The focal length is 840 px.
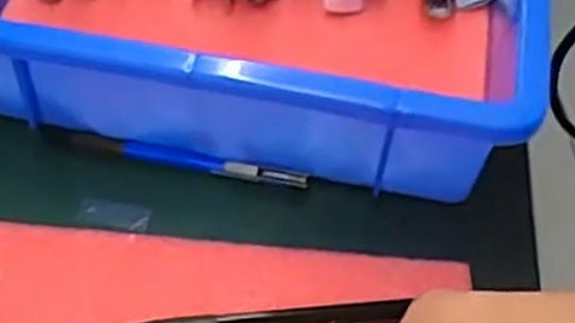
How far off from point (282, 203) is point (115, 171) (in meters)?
0.085

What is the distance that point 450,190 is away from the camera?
40.8cm

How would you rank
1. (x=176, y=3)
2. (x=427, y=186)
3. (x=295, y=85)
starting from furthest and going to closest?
(x=176, y=3), (x=427, y=186), (x=295, y=85)

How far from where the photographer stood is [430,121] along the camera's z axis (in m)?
0.356

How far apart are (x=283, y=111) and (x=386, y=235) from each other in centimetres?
9.4

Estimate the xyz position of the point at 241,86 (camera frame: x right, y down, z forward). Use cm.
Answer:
(-2.0, -3.2, 36.2)

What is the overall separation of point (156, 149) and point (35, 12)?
0.375ft

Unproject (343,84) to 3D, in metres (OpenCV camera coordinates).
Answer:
(0.023, -0.032, 0.355)

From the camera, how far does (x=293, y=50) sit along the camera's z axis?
0.478 m

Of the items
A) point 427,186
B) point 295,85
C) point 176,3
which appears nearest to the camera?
point 295,85

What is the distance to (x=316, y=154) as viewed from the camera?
40.3 cm

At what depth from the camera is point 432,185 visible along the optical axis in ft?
1.328

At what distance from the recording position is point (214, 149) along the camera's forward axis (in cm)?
41.8

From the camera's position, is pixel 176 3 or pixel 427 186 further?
pixel 176 3

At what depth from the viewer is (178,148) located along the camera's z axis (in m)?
0.419

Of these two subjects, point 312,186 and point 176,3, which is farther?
point 176,3

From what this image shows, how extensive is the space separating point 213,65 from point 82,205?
4.16 inches

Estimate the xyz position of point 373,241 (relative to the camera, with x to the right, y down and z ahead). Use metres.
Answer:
(0.042, 0.040, 0.427)

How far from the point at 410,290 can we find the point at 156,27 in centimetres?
21.4

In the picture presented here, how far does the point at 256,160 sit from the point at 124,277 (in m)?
0.090

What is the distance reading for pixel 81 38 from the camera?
1.206 ft

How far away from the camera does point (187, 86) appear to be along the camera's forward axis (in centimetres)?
36.7
